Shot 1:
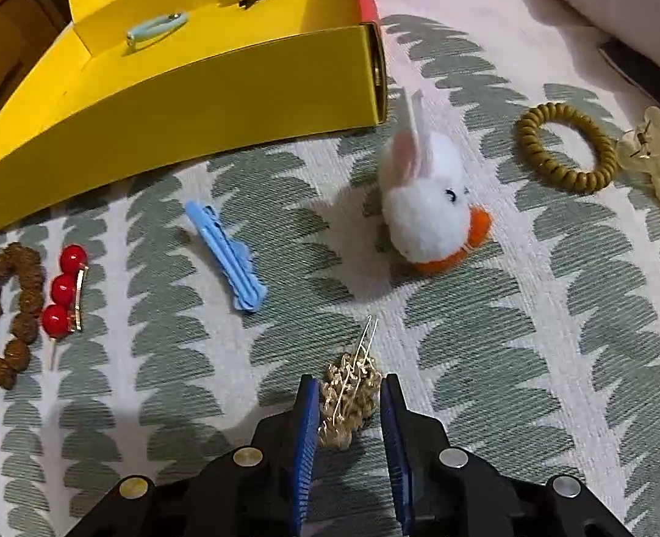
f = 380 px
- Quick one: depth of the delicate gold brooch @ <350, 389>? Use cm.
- The depth is 12.9 centimetres.
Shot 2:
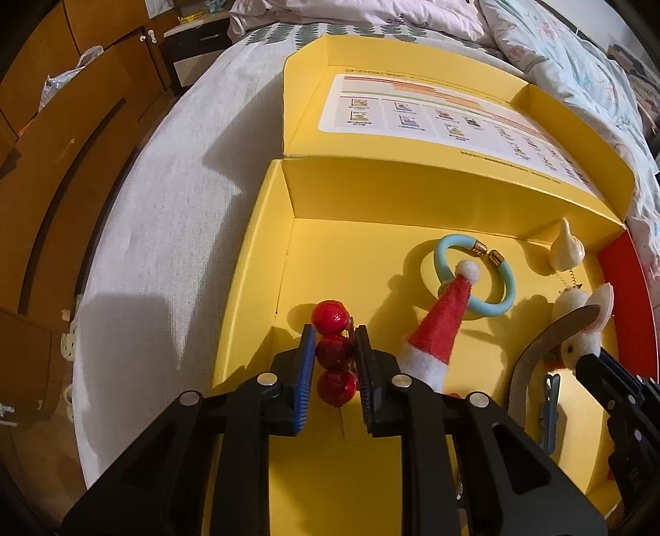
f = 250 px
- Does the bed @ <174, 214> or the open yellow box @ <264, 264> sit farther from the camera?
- That's the bed.
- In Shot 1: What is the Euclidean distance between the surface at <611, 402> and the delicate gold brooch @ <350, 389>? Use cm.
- I'd say 10.5 centimetres.
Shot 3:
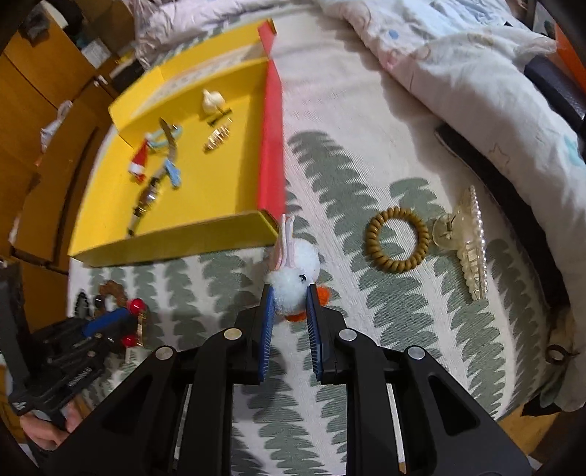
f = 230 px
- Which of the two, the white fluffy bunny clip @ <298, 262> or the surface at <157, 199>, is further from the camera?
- Looks like the surface at <157, 199>.
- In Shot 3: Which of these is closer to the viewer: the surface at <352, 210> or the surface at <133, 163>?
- The surface at <352, 210> is closest.
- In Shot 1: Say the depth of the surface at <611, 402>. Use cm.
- It's 11.1 centimetres away.
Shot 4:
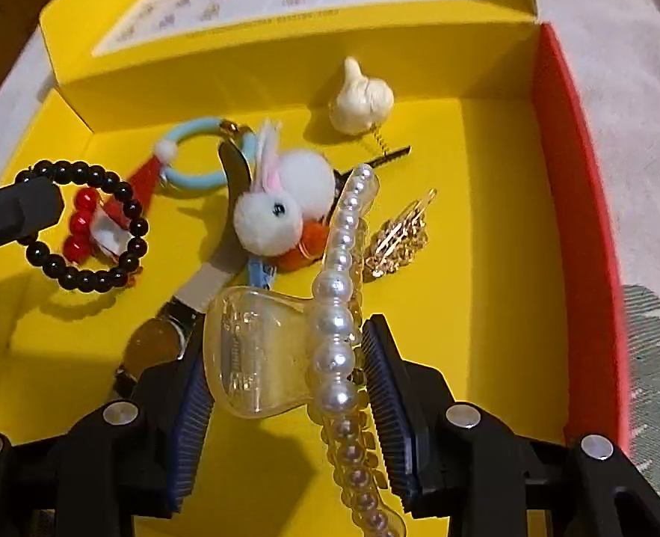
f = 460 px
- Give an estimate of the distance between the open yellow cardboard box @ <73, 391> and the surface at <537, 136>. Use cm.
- That's roughly 28.4 centimetres.
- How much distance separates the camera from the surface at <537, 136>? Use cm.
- The camera is 22.3 centimetres from the surface at <537, 136>.
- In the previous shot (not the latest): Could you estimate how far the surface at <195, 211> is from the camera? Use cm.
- Around 22.5 centimetres.
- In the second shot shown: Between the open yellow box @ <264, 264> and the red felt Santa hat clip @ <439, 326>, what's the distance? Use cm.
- 8.9 centimetres
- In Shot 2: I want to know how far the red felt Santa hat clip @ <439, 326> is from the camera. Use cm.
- That's 11.1 centimetres.
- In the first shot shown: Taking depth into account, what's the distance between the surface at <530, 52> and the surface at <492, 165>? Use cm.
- The distance is about 12.3 centimetres.
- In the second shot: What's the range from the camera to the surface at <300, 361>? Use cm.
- Estimated at 8.9 centimetres.
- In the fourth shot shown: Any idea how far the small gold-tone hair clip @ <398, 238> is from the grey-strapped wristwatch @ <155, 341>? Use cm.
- Looks like 12.3 centimetres.
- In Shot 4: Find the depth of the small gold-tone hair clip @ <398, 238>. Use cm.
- It's about 20.8 centimetres away.
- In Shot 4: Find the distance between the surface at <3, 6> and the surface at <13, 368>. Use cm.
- 112.7 centimetres or so.
